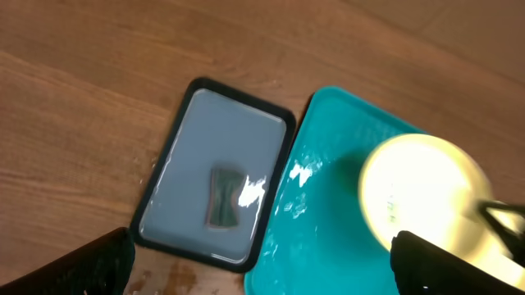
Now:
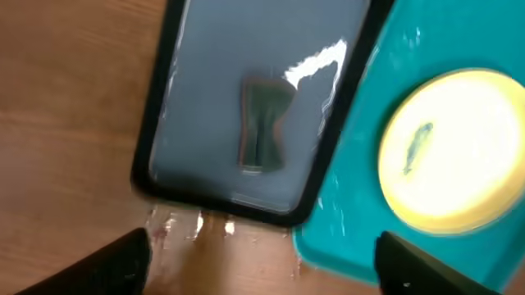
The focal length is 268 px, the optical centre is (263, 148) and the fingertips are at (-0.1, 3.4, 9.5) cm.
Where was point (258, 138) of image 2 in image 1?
[221, 204]
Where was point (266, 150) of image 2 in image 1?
[226, 212]
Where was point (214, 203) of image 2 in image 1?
[185, 255]
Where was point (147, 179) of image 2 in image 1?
[138, 233]
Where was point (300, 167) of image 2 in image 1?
[249, 226]
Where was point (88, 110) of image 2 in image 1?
[103, 182]
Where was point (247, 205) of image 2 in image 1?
[210, 256]
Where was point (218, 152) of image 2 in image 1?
[192, 215]
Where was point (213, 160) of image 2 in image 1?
[188, 220]
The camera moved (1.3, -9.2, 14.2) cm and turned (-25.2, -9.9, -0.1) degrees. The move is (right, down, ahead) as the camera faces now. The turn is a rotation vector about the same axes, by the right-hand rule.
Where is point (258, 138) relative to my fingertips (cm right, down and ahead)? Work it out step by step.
Match in image 1: (221, 204)
Lens distortion: small
With the camera's turn undone = (221, 204) rotated by (25.2, 9.9, 0.1) degrees = (268, 84)
Shift in y = 84 - 138 = -54 px
Pixels from centre = 84 - 148 = -64 px
Depth = (focal length * move down - pixels from centre * move ahead) / shift = (268 * (-9.2) - (-64) * 14.2) / (-54) = (-2465.6 - (-908.8)) / (-54) = -1556.8 / (-54) = 28.8 cm
Right of the camera = (x - centre x) * depth / focal length = (258 - 263) * 28.8 / 268 = -0.5 cm
Down from the camera = (y - centre y) * depth / focal length = (138 - 148) * 28.8 / 268 = -1.1 cm
Offset = (right, down, depth) - fingertips = (-0.5, -1.1, 28.8) - (-0.1, 3.4, 9.5) = (-0.4, -4.5, 19.3) cm
If I closed now, would that point be between the fingertips? no
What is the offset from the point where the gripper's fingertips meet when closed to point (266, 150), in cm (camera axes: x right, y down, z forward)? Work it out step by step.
Match in image 1: (226, 212)
Lens distortion: small
With the camera's turn undone = (226, 212) rotated by (25.2, 9.9, 0.1) degrees = (273, 92)
Shift in y = 92 - 150 = -58 px
Pixels from centre = 92 - 148 = -56 px
Depth = (focal length * move down - pixels from centre * move ahead) / shift = (268 * (-9.2) - (-56) * 14.2) / (-58) = (-2465.6 - (-795.2)) / (-58) = -1670.4 / (-58) = 28.8 cm
Right of the camera = (x - centre x) * depth / focal length = (266 - 263) * 28.8 / 268 = 0.3 cm
Down from the camera = (y - centre y) * depth / focal length = (150 - 148) * 28.8 / 268 = 0.2 cm
Offset = (right, down, depth) - fingertips = (0.3, 0.2, 28.8) - (-0.1, 3.4, 9.5) = (0.4, -3.2, 19.3) cm
If I closed now, would that point be between the fingertips? no
